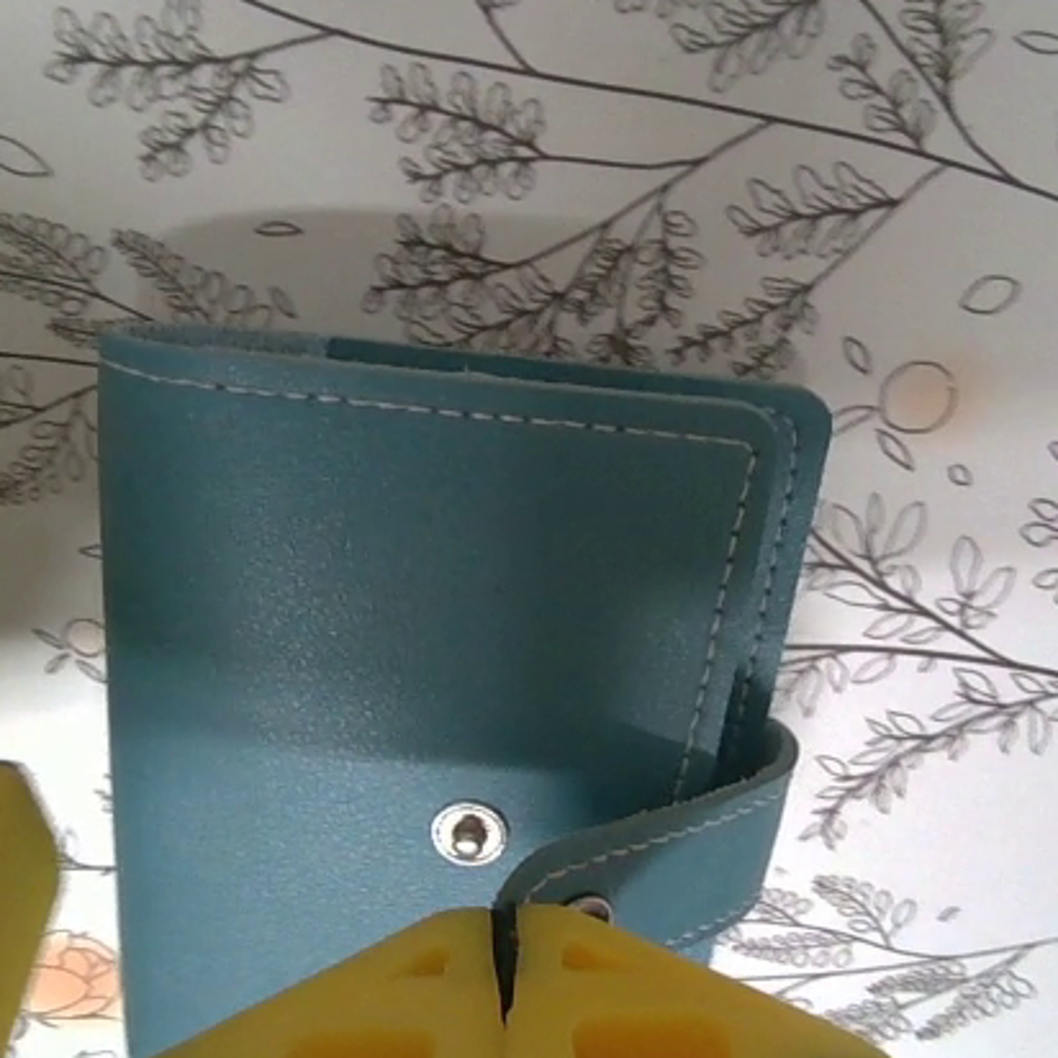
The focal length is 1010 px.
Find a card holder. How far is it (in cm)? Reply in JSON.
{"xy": [450, 604], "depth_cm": 10.7}
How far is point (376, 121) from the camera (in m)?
0.11
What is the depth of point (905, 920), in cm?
14.9
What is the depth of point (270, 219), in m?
0.11
